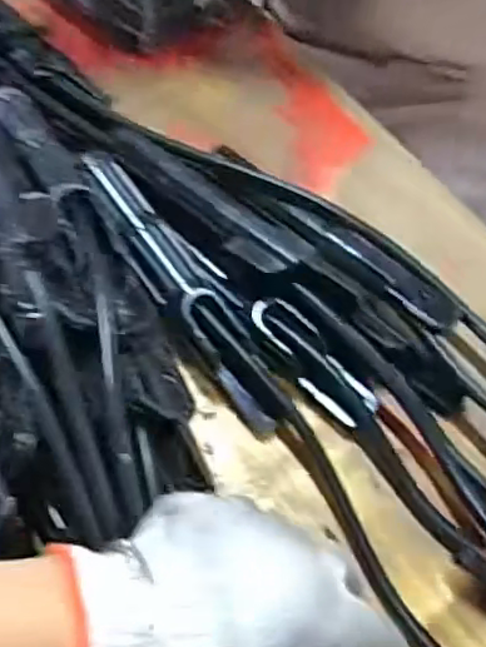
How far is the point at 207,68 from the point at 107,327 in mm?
298

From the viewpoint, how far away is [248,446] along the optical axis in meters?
0.42

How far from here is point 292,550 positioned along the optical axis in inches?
11.52

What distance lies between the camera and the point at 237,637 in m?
0.26

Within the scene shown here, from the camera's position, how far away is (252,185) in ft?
1.53

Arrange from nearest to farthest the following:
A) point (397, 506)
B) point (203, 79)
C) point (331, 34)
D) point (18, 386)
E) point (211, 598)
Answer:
point (211, 598) < point (18, 386) < point (397, 506) < point (203, 79) < point (331, 34)

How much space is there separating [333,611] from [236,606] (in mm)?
40

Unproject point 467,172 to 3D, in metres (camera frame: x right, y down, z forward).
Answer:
(0.218, -0.147, 0.712)

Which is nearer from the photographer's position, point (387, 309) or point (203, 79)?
point (387, 309)

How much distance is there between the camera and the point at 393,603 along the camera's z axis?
36.7 centimetres

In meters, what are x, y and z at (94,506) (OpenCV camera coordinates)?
(-0.063, 0.077, 0.317)

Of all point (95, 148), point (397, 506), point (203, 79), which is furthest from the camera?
point (203, 79)

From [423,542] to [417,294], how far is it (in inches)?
5.39

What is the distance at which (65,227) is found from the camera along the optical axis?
0.37 m

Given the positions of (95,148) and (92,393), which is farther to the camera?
(95,148)

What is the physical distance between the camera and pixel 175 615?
26.2 cm

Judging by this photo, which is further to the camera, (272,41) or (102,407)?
(272,41)

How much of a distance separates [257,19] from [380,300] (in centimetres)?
30.2

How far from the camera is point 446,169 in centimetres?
72.0

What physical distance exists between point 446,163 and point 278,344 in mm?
392

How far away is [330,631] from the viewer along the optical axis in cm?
27.9

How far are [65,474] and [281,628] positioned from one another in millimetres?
110

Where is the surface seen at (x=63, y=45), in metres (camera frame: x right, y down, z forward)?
(-0.136, -0.211, 0.558)
